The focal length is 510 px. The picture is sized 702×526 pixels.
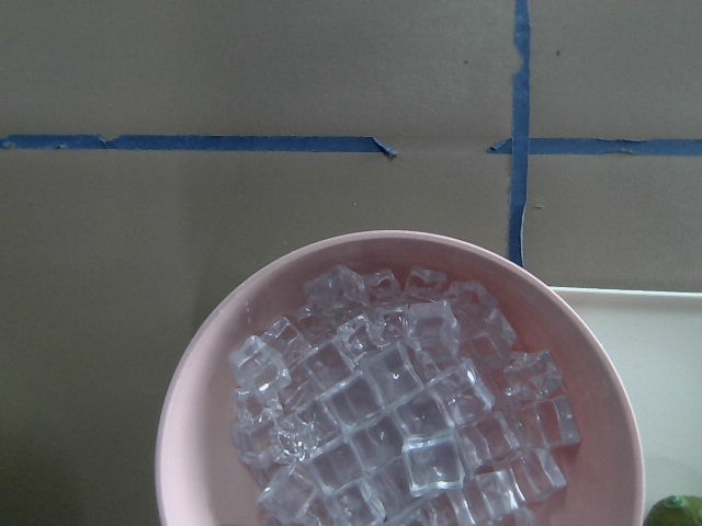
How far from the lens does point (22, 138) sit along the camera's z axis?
0.347 metres

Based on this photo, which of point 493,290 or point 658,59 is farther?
point 658,59

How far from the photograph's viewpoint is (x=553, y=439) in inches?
9.77

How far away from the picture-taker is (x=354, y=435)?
0.251m

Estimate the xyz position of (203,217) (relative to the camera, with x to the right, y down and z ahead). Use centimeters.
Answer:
(-9.8, -2.9, 33.2)

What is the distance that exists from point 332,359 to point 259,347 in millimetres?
39

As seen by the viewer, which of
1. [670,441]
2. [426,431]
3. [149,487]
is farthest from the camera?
[149,487]

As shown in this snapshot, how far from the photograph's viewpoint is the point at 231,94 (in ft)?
1.095

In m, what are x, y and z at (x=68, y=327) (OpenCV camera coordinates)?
(-0.190, 0.044, 0.339)

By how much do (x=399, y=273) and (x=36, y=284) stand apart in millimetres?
252

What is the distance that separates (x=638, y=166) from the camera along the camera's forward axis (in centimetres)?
30.6

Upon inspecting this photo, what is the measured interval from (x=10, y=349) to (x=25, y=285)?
0.044 meters

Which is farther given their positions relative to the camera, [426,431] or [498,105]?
[498,105]

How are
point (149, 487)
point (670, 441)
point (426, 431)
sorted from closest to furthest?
point (426, 431) < point (670, 441) < point (149, 487)

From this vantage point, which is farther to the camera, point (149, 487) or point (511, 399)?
point (149, 487)

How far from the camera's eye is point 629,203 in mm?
306

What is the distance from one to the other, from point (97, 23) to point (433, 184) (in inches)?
10.03

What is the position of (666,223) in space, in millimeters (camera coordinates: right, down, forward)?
(188, -23, 303)

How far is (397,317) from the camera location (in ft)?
0.847

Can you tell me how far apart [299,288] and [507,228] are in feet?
0.454

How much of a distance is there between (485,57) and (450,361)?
0.193 meters

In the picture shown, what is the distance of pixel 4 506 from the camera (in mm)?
337

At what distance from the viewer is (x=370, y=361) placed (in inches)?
10.03
